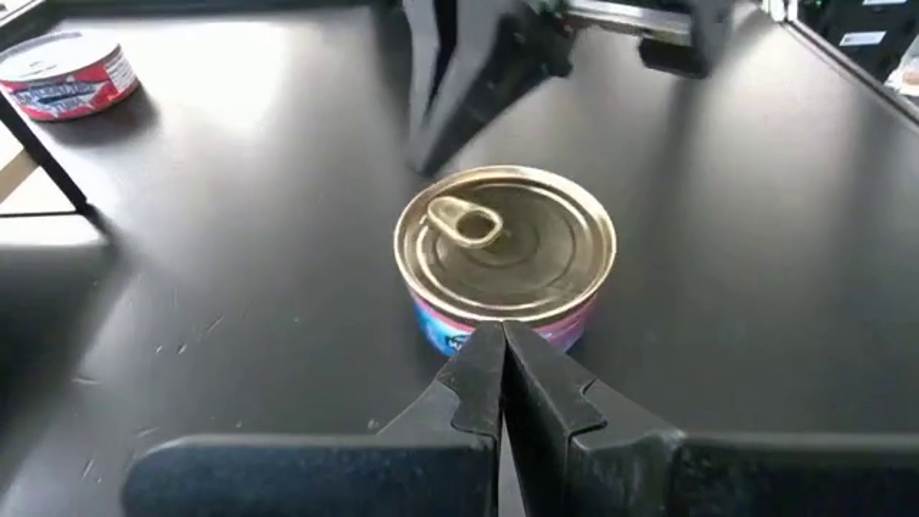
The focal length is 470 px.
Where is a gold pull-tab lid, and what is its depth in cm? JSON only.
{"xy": [503, 244], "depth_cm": 17.2}
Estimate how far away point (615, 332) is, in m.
0.20
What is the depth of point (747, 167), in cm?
27.5
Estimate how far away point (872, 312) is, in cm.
20.2
